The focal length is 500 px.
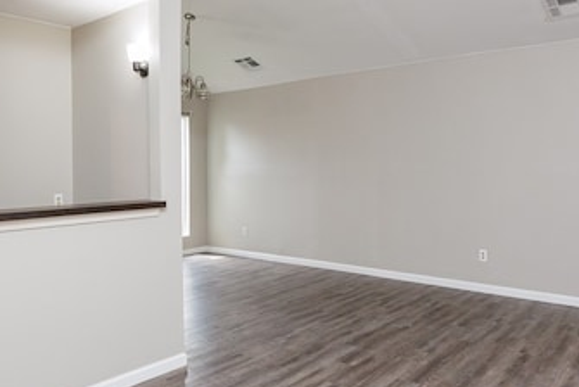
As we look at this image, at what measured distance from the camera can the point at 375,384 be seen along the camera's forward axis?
10.1 ft

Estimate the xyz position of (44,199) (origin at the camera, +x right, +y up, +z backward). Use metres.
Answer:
(-1.97, -0.04, -3.97)

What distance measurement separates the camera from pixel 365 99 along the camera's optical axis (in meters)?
5.99

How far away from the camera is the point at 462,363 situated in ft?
11.1

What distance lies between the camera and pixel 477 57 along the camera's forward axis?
5.14 meters

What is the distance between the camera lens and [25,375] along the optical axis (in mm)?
2530

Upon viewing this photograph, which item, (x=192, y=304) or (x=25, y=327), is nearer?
(x=25, y=327)

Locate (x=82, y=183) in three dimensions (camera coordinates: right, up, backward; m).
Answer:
(-1.69, 0.08, -4.01)

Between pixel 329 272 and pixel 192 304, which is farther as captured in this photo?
pixel 329 272

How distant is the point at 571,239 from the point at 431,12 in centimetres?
247

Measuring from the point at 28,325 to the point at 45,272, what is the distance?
0.27 m

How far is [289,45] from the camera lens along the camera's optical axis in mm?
5724

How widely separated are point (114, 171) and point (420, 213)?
3.41 m

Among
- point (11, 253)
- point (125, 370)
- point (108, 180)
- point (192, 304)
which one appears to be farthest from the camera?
point (192, 304)

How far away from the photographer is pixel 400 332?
4.01 m

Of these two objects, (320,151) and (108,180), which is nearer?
(108,180)

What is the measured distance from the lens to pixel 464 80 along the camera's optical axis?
525cm

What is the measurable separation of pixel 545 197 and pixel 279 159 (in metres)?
3.36

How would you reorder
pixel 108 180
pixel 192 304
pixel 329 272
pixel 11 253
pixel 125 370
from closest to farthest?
pixel 11 253, pixel 125 370, pixel 108 180, pixel 192 304, pixel 329 272

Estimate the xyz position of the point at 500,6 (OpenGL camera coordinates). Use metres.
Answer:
(1.82, 1.63, -4.31)

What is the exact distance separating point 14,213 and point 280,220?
4.67 meters

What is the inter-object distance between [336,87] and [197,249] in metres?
3.29

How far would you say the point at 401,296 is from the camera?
16.7ft
